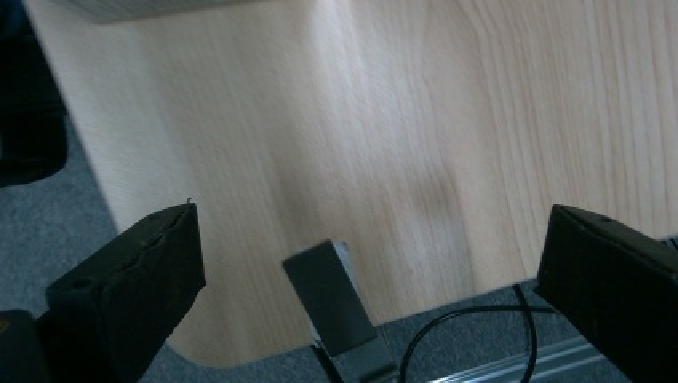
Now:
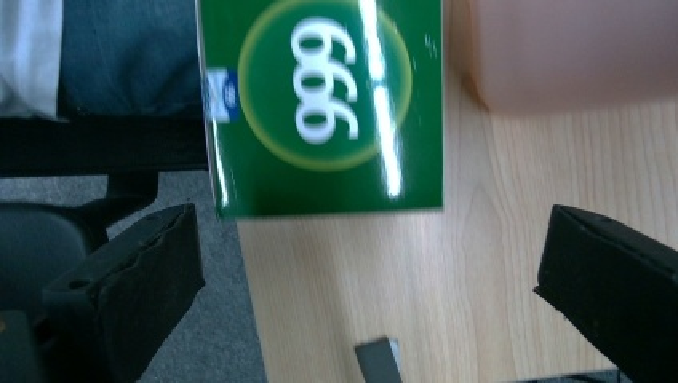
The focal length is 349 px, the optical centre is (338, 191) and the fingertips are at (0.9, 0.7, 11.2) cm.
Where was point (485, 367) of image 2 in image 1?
[480, 265]
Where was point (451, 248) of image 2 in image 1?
[408, 84]
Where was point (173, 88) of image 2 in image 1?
out of view
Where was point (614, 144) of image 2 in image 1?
out of view
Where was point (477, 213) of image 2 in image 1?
[440, 25]
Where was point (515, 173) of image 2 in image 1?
out of view
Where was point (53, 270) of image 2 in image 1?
out of view
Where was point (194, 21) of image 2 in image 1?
out of view
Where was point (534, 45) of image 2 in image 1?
out of view
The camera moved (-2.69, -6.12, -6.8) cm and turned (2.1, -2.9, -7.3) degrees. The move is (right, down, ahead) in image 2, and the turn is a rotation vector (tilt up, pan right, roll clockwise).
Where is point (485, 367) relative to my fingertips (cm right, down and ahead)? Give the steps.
Match in image 1: (480, 265)
Lens distortion: small
Without the rotation = (480, 265) rotated by (-2.1, 2.9, 7.3) degrees = (491, 299)
Disparity in y = 299 - 367 = -68 px
Pixels from centre = 299 - 191 = 108 px
Depth = (focal length * move down - pixels from centre * move ahead) / disparity = (349 * (-6.12) - 108 * (-6.8)) / (-68) = (-2135.88 - (-734.4)) / (-68) = -1401.48 / (-68) = 20.6 cm
Right of the camera: about 8.8 cm
Down from the camera: about 10.5 cm
Offset = (right, down, depth) - fingertips = (8.8, 10.5, 20.6) - (0.9, 0.7, 11.2) = (7.9, 9.8, 9.4) cm
Would the fingertips close on that exact spot? no
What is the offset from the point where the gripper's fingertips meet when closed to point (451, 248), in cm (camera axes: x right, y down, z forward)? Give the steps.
Match in image 1: (408, 84)
Lens distortion: small
Without the rotation = (408, 84) rotated by (-2.1, 2.9, 7.3) degrees = (438, 107)
Disparity in y = 107 - 248 = -141 px
Pixels from centre = 107 - 191 = -84 px
Depth = (focal length * move down - pixels from centre * move ahead) / disparity = (349 * (-6.12) - (-84) * (-6.8)) / (-141) = (-2135.88 - 571.2) / (-141) = -2707.08 / (-141) = 19.2 cm
Right of the camera = (x - centre x) * depth / focal length = (451 - 338) * 19.2 / 349 = 6.2 cm
Down from the camera = (y - centre y) * depth / focal length = (248 - 191) * 19.2 / 349 = 3.1 cm
Offset = (right, down, depth) - fingertips = (6.2, 3.1, 19.2) - (0.9, 0.7, 11.2) = (5.3, 2.4, 8.0) cm
Would the fingertips close on that exact spot? no
